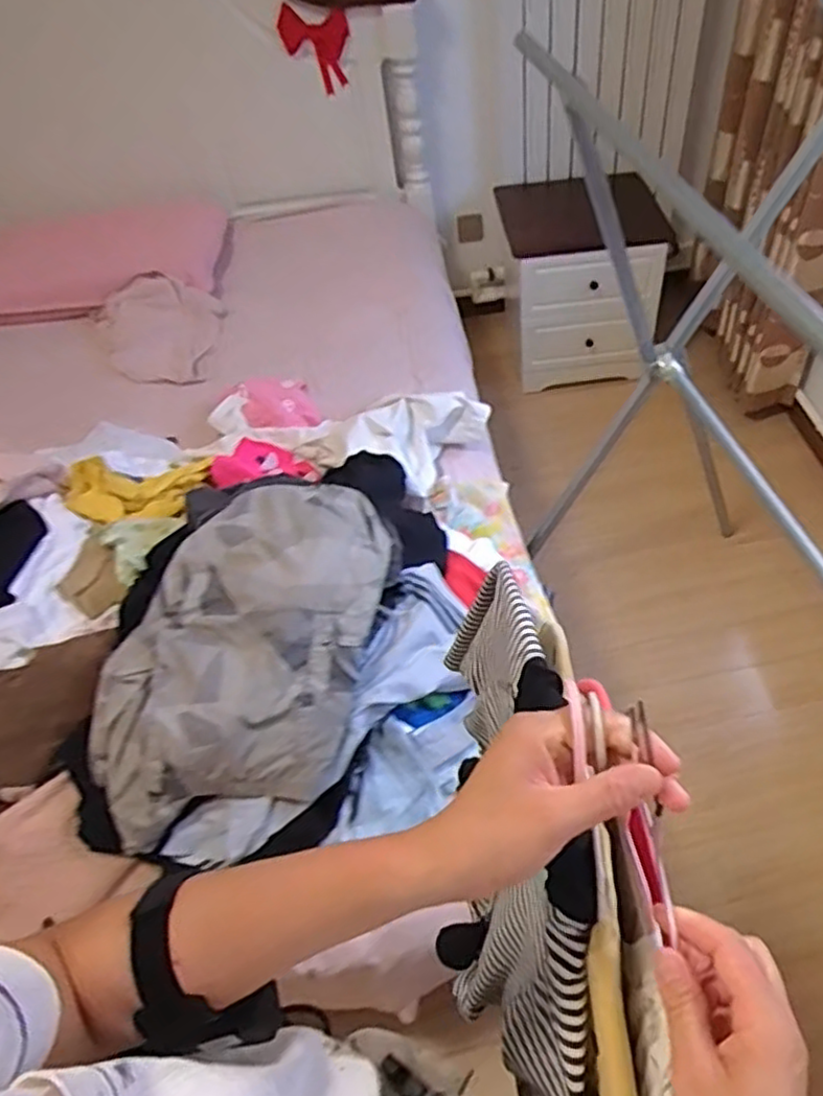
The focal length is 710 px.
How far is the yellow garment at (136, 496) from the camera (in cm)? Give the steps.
Edges: (63, 481), (204, 482)
Actual span ≈ 24.5 cm
Span in the image = √((204 − 63)² + (482 − 481)²) = 141 px
Distance from the camera = focal length × actual span ÷ span in the image = 710 × 24.5 ÷ 141 = 123.4 cm
